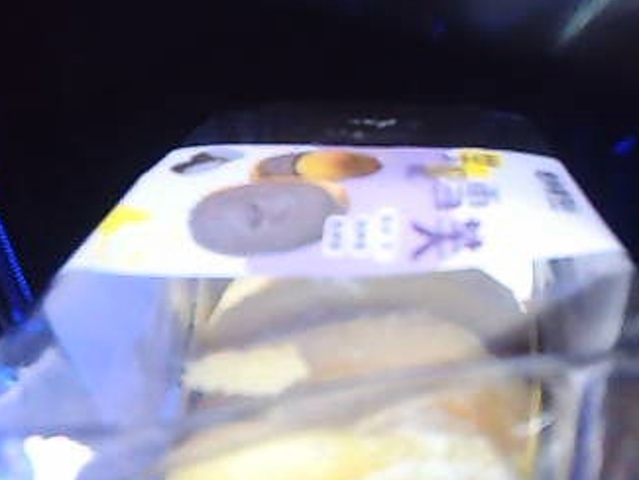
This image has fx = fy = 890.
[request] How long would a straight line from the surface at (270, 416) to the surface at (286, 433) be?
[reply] approximately 0.3 centimetres
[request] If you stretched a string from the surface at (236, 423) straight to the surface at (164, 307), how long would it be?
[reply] approximately 1.8 centimetres
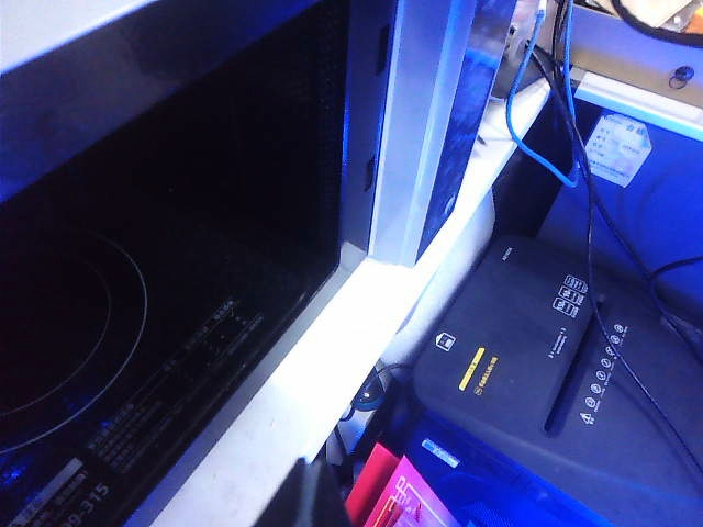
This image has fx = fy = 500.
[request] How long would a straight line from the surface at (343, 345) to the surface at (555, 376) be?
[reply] approximately 38.5 centimetres
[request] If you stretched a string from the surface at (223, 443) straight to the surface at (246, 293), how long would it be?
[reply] approximately 9.1 centimetres
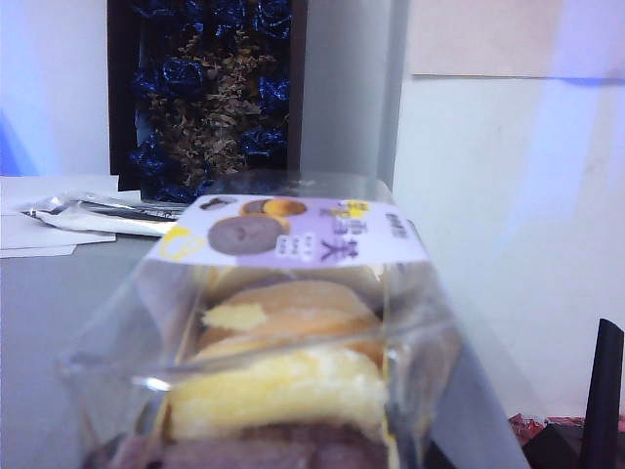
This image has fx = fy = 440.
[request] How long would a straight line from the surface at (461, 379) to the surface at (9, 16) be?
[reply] approximately 77.6 centimetres
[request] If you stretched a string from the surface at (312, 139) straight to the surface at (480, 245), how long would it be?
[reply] approximately 29.2 centimetres
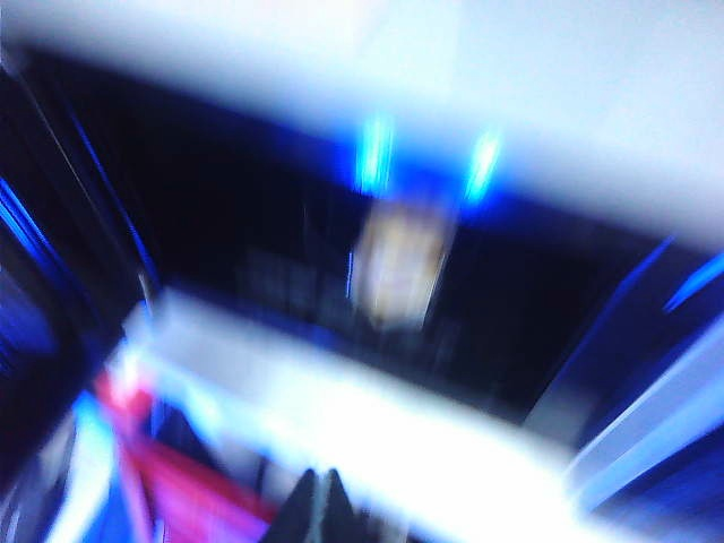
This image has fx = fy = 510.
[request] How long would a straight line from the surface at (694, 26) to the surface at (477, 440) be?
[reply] approximately 28.3 centimetres
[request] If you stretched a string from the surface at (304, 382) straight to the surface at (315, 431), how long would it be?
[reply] approximately 3.8 centimetres
